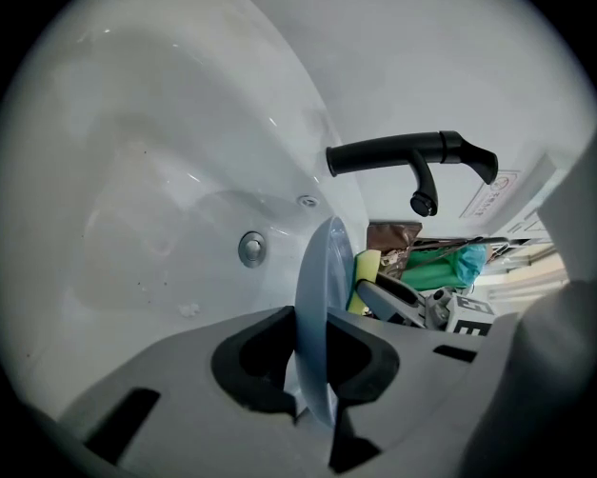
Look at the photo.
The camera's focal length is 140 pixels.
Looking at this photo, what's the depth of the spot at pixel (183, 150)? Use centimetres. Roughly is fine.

About 11 centimetres from the camera.

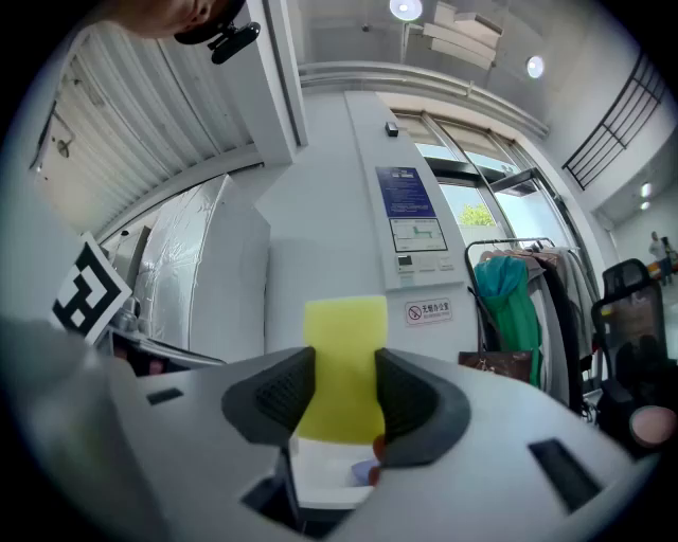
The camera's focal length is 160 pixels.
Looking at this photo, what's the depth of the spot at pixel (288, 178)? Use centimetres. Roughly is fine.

About 105 centimetres from the camera.

